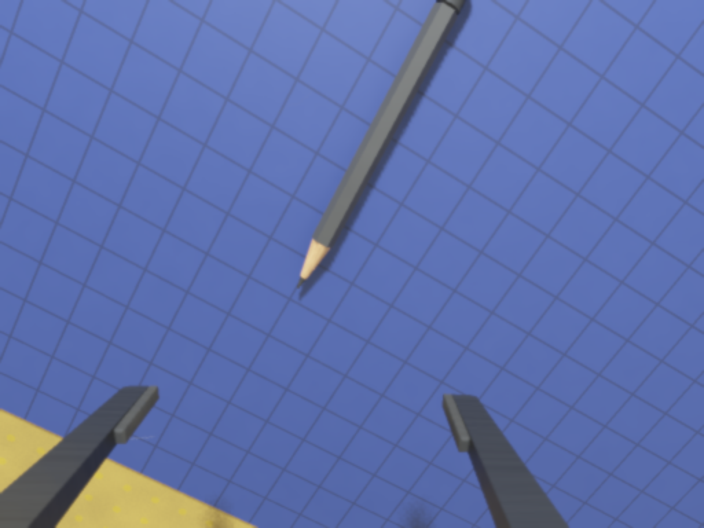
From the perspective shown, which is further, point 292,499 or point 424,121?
point 292,499

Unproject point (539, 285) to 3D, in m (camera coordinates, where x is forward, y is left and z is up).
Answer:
(0.171, -0.076, -0.009)

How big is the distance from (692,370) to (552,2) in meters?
0.159

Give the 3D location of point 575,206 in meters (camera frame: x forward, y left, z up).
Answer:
(0.163, -0.086, 0.022)

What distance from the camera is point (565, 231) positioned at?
0.542ft

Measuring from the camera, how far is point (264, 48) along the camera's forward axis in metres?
0.149

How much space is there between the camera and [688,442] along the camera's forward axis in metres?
0.190

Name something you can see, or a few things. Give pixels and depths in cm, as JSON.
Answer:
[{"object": "pencil", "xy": [382, 129], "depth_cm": 14.7}]

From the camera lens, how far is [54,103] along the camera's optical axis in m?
0.154

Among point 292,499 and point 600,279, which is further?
point 292,499

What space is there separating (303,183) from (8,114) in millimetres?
109

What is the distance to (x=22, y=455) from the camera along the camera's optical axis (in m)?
0.196

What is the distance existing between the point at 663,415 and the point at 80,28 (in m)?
0.278

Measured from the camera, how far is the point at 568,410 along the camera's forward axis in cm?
18.6

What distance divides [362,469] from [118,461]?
111 mm

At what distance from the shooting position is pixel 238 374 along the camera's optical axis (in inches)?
7.16

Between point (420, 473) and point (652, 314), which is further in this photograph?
point (420, 473)

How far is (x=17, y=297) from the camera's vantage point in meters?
0.173
